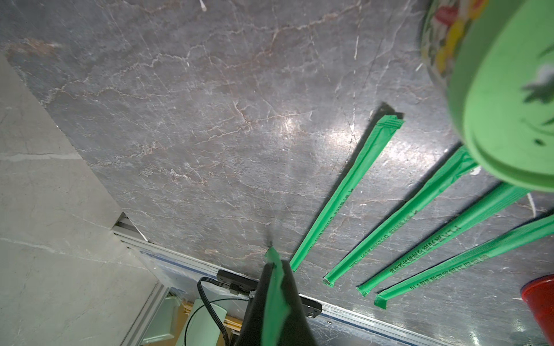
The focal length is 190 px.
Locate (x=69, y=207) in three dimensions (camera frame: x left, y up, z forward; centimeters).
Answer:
(31.5, -6.0, 29.4)

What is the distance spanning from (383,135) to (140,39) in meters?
0.150

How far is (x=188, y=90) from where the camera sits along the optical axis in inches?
5.04

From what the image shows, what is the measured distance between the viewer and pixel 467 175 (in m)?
0.117

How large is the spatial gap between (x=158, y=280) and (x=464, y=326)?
678 millimetres

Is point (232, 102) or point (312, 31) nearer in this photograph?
point (312, 31)

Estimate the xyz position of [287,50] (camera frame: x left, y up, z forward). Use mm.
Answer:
(-6, 54, 97)

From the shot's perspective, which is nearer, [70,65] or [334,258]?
[70,65]

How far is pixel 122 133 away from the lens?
0.574 feet

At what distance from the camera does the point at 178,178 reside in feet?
0.652

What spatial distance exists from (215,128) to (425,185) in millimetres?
148

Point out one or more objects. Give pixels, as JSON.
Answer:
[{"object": "wall", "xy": [44, 209]}, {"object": "green-lidded jar", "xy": [509, 105]}]

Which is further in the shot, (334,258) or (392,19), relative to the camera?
(334,258)

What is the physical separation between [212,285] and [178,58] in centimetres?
39.1

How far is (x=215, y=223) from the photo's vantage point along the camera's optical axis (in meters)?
0.243

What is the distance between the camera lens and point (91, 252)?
1.137ft

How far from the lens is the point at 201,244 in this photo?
0.991 ft

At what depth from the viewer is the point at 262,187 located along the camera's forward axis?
6.82 inches
